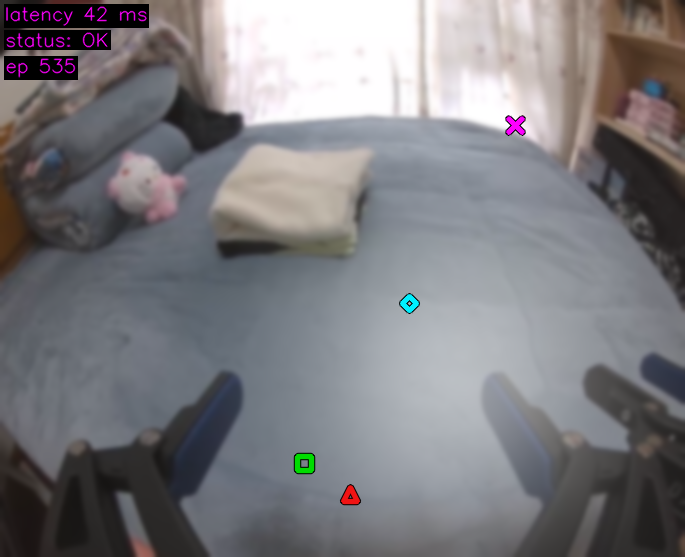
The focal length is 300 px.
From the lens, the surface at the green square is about 28.3 cm away.
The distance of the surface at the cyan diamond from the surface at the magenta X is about 134.2 cm.
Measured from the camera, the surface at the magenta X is 118.3 cm away.
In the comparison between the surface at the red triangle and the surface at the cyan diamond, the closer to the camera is the surface at the red triangle.
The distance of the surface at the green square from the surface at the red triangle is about 6.2 cm.
